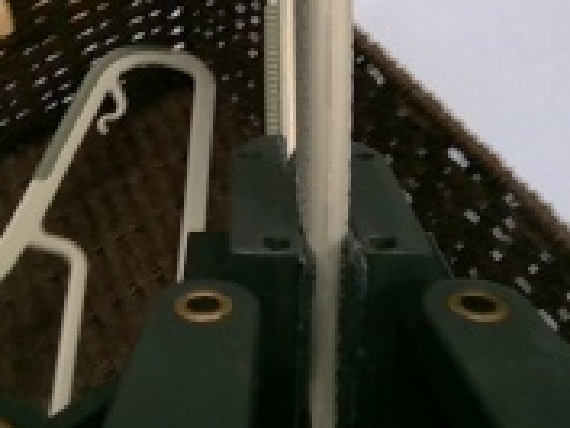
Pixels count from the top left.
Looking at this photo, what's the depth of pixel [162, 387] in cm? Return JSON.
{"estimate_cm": 6.3}
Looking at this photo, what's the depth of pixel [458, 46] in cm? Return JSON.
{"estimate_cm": 42.6}
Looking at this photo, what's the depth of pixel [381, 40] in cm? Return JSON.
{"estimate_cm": 42.3}
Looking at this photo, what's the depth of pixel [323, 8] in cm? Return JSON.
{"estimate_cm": 7.7}
